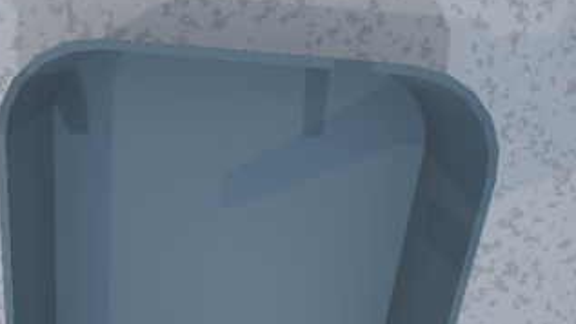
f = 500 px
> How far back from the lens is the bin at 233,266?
253 mm.
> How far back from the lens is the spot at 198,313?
256 mm.
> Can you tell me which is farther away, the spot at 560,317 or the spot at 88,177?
The spot at 560,317.
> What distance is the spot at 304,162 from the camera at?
246 mm.
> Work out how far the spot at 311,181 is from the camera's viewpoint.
249 mm.
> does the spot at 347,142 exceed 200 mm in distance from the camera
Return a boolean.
True
